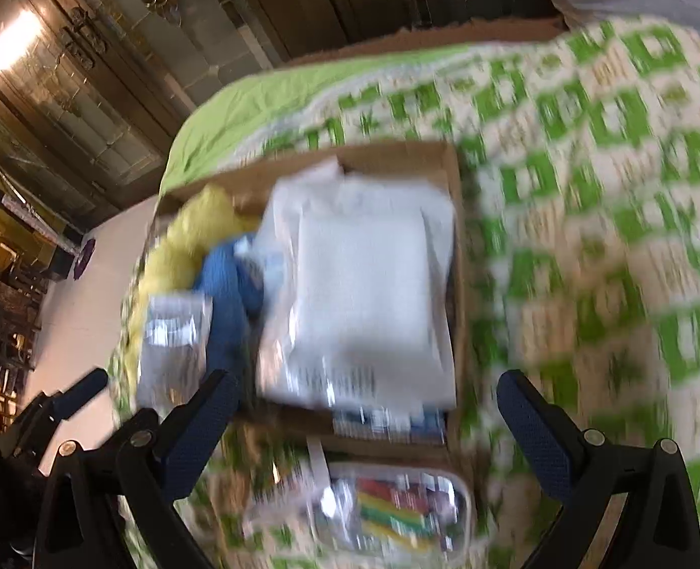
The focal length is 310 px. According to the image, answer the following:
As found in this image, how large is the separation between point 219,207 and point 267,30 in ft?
2.756

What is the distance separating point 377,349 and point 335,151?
15.4 centimetres

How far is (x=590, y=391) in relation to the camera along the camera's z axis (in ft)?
0.374

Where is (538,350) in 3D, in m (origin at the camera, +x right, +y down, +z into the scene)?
(0.107, 0.038, 0.151)

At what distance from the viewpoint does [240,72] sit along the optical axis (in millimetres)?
827

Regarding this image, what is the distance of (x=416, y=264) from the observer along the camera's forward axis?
166 millimetres

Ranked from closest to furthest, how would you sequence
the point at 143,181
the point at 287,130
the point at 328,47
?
the point at 287,130, the point at 328,47, the point at 143,181

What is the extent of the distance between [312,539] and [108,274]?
1739 millimetres

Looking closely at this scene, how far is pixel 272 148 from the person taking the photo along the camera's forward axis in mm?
288

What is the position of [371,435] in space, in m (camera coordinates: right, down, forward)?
(0.012, 0.090, 0.170)

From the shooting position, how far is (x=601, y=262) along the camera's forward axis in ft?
0.425

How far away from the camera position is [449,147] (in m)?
0.193

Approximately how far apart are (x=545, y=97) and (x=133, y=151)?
1600mm

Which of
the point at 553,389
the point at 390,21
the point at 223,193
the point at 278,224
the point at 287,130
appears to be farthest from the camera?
the point at 390,21

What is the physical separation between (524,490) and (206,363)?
0.691 ft

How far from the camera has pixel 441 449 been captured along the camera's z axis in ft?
0.483

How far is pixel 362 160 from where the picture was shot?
9.08 inches

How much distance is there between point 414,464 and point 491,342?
0.309ft

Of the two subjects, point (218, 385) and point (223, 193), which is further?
point (223, 193)

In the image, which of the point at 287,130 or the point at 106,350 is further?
the point at 106,350

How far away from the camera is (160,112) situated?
934mm

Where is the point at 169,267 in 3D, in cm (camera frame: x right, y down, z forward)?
(-13.6, -1.3, 20.6)
